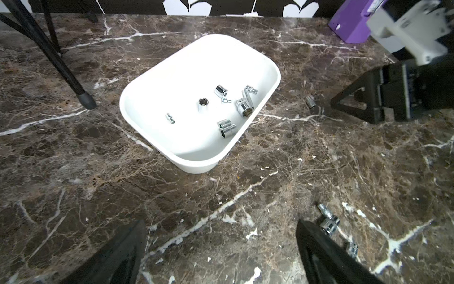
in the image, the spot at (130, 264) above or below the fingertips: below
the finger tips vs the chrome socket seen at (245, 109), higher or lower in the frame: lower
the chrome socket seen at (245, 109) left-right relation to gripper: right
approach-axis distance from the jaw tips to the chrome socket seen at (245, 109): 0.22 m
